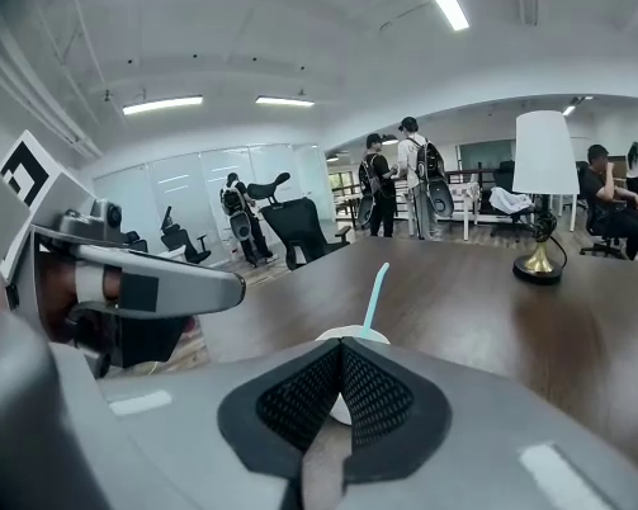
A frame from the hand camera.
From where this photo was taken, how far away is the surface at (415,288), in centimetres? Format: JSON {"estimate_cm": 40.9}
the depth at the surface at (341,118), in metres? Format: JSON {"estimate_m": 3.759}
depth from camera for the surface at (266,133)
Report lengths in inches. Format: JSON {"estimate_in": 148.0}
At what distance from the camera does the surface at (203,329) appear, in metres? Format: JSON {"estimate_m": 0.435}
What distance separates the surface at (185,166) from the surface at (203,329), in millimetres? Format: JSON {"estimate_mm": 3937}
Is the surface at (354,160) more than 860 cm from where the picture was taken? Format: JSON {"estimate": false}
